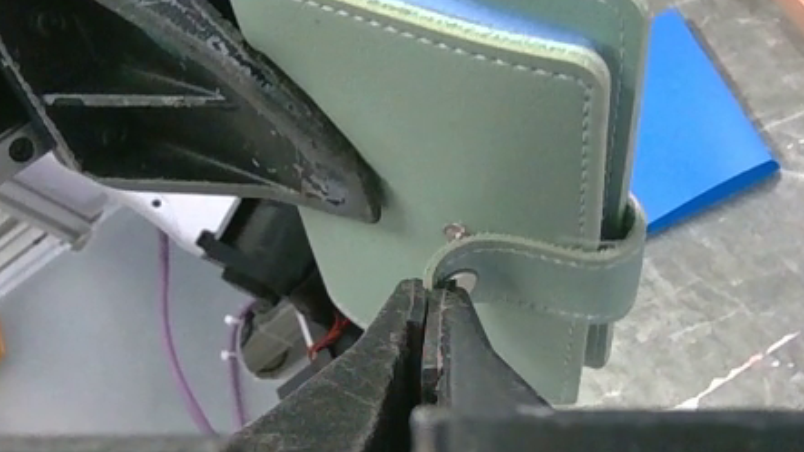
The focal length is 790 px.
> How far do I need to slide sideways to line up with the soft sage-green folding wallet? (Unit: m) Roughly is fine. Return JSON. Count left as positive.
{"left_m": -0.01}
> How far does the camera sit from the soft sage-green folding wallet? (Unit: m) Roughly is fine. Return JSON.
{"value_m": 0.13}
